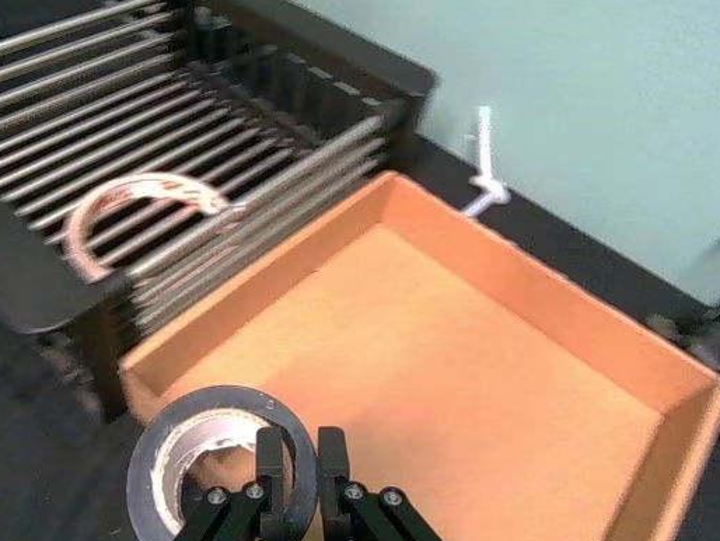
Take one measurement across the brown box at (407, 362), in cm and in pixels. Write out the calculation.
Actual size ~ 21.0 cm
Edges: (232, 279), (690, 497)
Size in the image = sqrt((690 - 232)**2 + (497 - 279)**2) = 507 px
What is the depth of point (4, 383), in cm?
26.4
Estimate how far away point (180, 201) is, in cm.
33.8
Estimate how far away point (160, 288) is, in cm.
23.2
